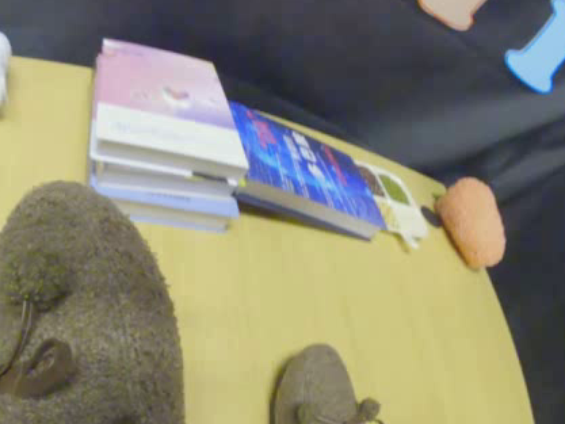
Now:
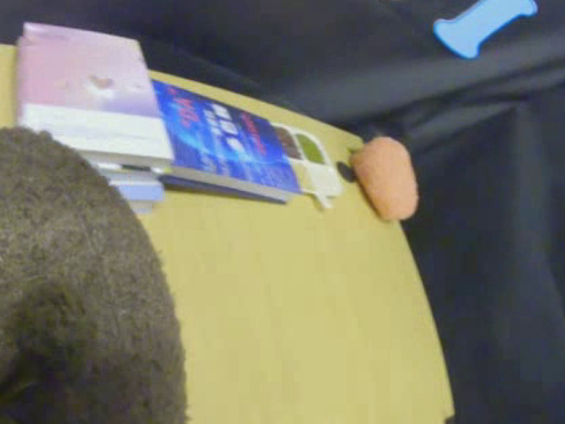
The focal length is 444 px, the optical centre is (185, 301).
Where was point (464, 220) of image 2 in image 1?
[552, 272]
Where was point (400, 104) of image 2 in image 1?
[481, 148]
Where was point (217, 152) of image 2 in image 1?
[296, 174]
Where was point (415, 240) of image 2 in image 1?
[503, 291]
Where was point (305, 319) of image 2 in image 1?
[390, 355]
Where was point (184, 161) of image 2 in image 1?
[261, 176]
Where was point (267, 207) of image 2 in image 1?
[350, 242]
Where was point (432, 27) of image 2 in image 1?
[504, 59]
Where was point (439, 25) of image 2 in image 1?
[510, 56]
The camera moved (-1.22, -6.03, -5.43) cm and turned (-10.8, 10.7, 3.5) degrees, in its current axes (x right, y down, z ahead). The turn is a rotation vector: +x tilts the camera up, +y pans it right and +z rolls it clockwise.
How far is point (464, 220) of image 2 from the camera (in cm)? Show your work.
Match in image 1: (552, 272)
Lens distortion: too large to triangulate
Estimated depth ≈ 104.8 cm
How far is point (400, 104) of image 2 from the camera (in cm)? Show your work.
Match in image 1: (481, 148)
Lens distortion: too large to triangulate
Estimated depth ≈ 87.7 cm
